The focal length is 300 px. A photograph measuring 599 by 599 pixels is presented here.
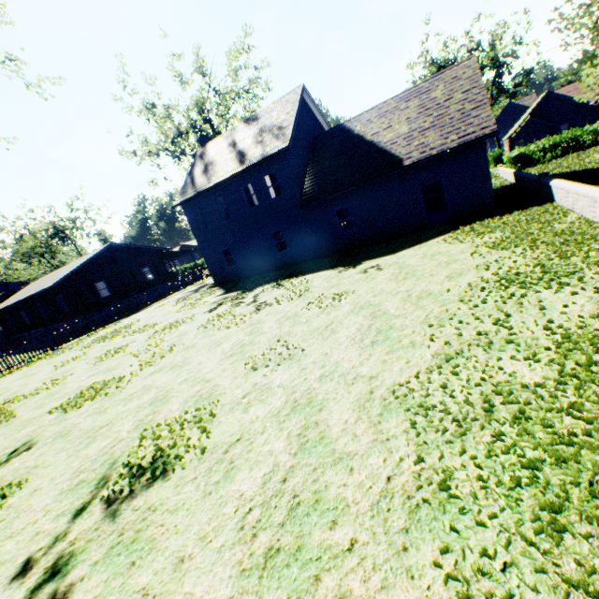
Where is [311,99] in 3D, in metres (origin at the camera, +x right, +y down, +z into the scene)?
(0.86, -14.71, 22.05)

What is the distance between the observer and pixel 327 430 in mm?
4113

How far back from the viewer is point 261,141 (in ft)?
66.4

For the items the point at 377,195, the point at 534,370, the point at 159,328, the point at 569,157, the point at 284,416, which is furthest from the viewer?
the point at 569,157

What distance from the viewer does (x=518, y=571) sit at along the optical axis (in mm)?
2082

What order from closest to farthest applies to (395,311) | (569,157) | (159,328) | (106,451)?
(106,451) → (395,311) → (159,328) → (569,157)

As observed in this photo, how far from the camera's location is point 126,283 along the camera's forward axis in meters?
31.0

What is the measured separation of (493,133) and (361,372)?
1443 cm

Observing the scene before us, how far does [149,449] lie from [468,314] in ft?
20.7

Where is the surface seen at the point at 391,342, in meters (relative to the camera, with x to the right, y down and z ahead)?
(1.79, 0.83, 5.80)

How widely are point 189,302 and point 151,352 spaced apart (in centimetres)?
915

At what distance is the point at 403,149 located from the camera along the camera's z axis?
1620cm

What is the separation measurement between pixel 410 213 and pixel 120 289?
2819cm

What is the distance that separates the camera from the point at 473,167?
14539mm

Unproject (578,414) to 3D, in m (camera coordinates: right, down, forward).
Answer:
(2.87, 1.18, 3.07)

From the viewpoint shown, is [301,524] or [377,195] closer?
[301,524]

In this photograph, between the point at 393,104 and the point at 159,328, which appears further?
the point at 393,104

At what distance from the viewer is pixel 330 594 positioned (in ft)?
7.72

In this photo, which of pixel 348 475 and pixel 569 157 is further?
pixel 569 157

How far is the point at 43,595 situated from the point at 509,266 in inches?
382

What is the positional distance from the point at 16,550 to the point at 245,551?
351 centimetres

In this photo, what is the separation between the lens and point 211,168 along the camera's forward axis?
75.7ft

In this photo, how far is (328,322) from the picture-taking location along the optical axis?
797 cm
